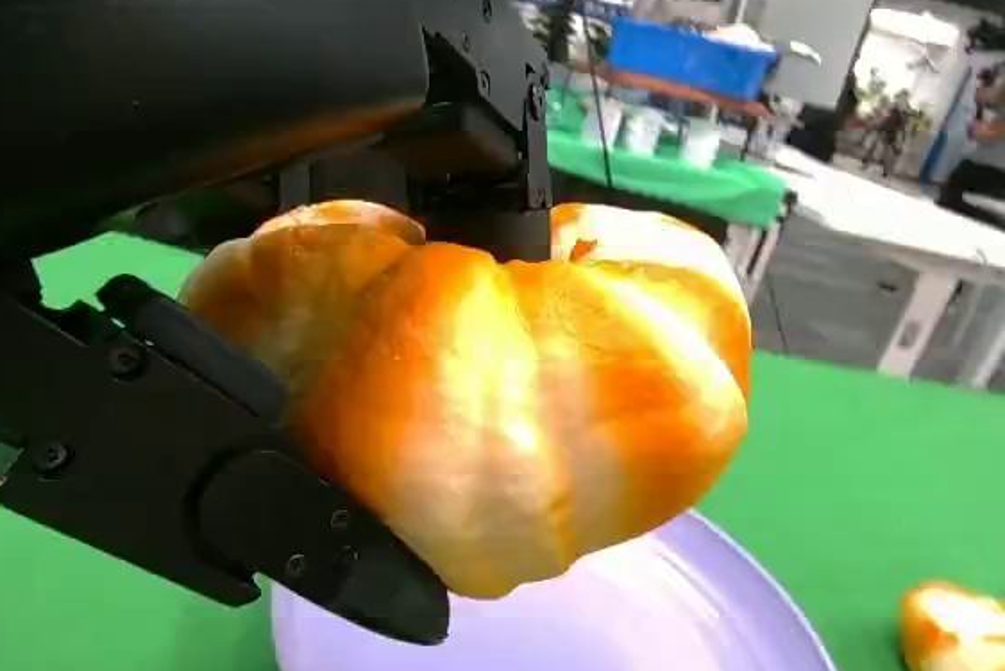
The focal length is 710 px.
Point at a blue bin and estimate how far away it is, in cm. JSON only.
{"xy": [721, 68], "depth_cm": 104.4}
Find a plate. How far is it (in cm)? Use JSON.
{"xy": [666, 634], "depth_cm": 26.8}
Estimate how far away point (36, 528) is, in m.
0.262
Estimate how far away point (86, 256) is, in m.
0.496
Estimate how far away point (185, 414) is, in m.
0.083
